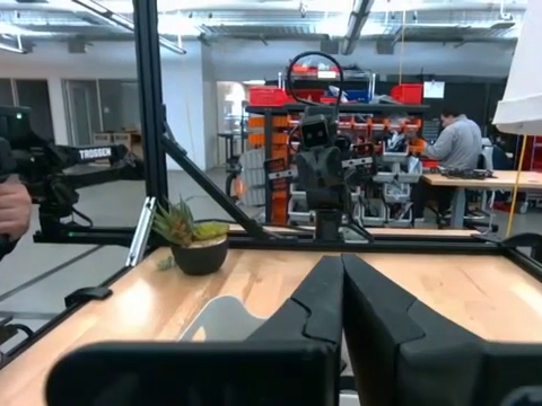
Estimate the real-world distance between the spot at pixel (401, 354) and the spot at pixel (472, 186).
7.9 feet
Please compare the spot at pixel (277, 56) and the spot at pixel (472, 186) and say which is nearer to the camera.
the spot at pixel (472, 186)
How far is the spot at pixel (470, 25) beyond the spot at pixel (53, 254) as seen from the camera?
3.1 feet
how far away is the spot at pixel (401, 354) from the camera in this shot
0.2 feet
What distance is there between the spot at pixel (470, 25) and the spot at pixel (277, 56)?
7.8 feet
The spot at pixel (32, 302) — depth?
7.5 feet
